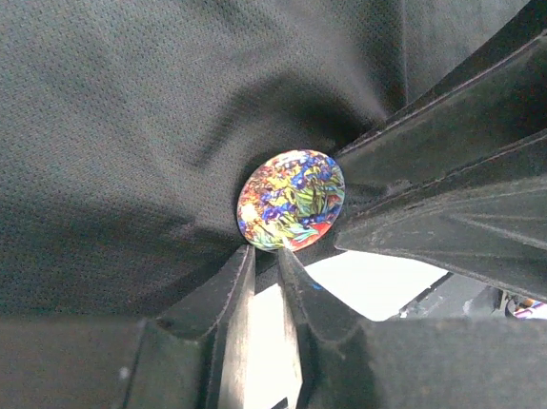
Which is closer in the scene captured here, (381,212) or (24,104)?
(24,104)

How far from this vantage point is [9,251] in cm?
9.9

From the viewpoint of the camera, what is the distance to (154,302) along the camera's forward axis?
0.427 feet

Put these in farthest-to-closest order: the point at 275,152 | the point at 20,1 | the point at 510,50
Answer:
the point at 275,152 → the point at 510,50 → the point at 20,1

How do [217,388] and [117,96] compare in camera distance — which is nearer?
[217,388]

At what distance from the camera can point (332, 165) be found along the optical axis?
140 millimetres

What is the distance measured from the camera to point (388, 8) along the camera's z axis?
0.153 m

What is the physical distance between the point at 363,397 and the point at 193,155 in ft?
0.334

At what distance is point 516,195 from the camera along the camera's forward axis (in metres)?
0.103

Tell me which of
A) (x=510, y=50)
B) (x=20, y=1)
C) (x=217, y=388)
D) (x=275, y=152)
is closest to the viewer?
(x=217, y=388)

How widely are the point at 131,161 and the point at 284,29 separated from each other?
0.069m

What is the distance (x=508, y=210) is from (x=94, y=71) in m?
0.122

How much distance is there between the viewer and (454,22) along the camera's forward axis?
181mm

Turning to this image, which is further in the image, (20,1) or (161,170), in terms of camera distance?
(161,170)

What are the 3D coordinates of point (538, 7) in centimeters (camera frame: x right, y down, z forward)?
(7.7, -5.8, 11.0)

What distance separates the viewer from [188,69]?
0.375 feet

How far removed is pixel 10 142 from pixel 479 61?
5.39 inches

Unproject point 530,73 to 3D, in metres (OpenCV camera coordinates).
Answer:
(0.077, -0.039, 0.112)

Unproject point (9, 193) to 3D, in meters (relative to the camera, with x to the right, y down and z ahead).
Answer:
(-0.069, -0.003, 0.096)

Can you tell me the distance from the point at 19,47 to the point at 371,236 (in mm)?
110

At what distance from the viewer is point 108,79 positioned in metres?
0.102

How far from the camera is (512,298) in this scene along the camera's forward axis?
1.134ft

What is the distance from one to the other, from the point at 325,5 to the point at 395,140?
0.182 ft
